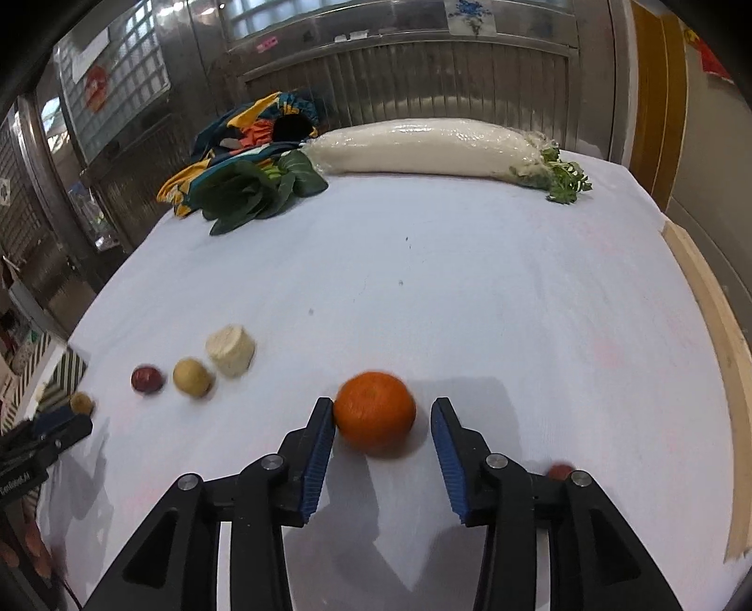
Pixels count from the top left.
Is the tangerine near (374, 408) narrow enough to go between the gripper's fingers at their full opening of 0.016 m?
Answer: no
which way should the matt white cloth near (557, 323) move sideways to be horizontally centered in the image? one word please.
Answer: left
Is the matt white cloth near (557, 323) found to the left or right of the tangerine in this wrist-cam image?
Answer: right
